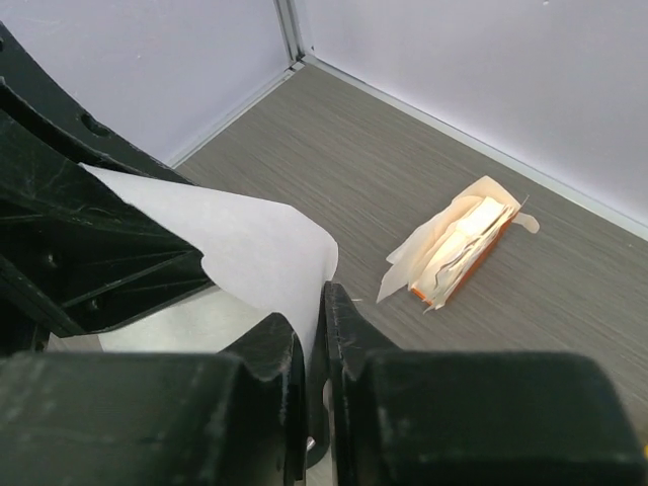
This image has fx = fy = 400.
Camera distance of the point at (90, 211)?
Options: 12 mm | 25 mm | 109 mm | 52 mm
109 mm
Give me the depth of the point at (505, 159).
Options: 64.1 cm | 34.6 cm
64.1 cm
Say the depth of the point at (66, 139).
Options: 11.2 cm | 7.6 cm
11.2 cm
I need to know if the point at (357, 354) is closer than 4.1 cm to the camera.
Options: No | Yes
No
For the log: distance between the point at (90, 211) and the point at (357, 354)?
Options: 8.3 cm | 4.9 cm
8.3 cm
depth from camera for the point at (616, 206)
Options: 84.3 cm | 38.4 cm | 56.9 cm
56.9 cm
